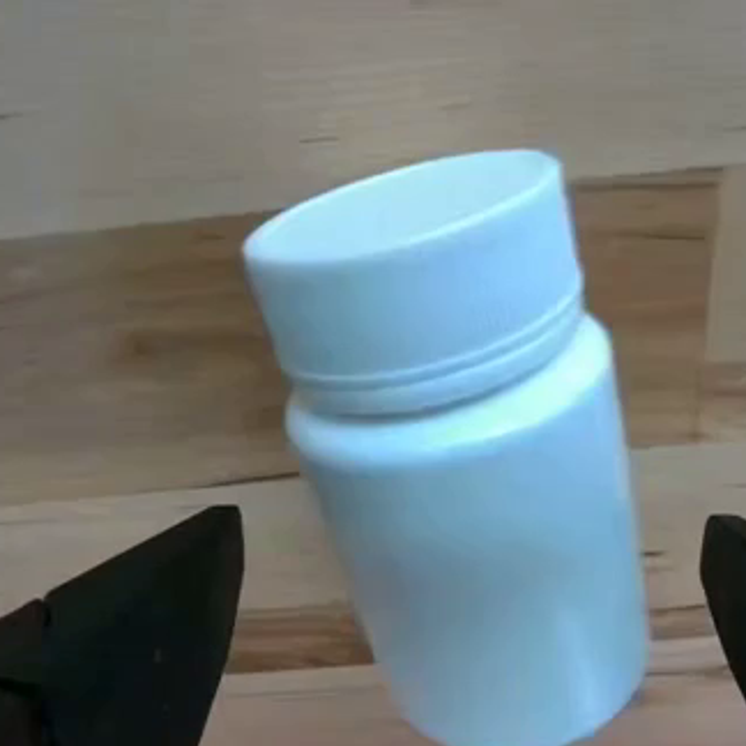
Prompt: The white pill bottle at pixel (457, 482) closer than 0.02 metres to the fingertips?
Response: no

